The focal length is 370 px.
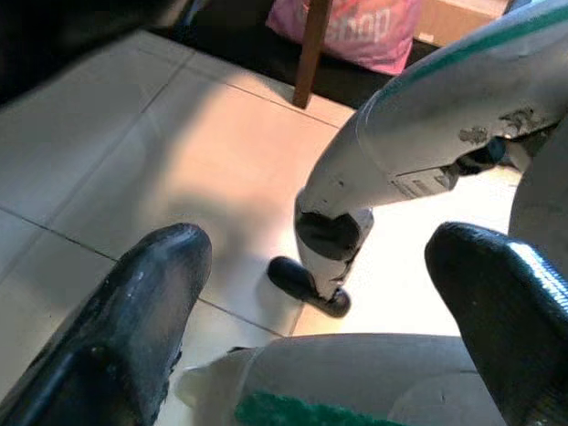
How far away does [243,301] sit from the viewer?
739 millimetres

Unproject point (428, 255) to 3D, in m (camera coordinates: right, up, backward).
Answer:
(0.043, -0.013, -0.109)

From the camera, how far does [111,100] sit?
94.7cm

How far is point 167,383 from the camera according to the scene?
0.085 metres

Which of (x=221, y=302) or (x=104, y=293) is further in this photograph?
(x=221, y=302)

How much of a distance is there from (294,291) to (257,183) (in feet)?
0.900

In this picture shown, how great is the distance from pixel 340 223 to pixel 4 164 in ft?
2.766

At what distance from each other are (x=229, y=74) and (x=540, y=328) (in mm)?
1059

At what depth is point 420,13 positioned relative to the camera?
0.950 metres

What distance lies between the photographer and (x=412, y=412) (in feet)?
0.474

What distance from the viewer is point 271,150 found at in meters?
0.909

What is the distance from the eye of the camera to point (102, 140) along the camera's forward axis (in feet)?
2.931

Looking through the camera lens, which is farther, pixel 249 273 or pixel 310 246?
pixel 249 273

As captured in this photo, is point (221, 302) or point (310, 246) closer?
point (310, 246)

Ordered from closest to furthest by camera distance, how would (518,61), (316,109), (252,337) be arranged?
1. (518,61)
2. (252,337)
3. (316,109)

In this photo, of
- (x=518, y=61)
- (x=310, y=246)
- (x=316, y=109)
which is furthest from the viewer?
(x=316, y=109)

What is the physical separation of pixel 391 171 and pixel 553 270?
23.9 cm

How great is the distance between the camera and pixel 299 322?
2.436 ft

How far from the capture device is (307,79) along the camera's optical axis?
0.923m

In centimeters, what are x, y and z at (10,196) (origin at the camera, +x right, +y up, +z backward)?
(-61.0, 3.7, -83.1)

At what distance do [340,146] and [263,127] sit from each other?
634 mm

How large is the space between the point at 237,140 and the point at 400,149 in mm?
682

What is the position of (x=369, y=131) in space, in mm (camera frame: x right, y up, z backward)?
(69, 65, -296)
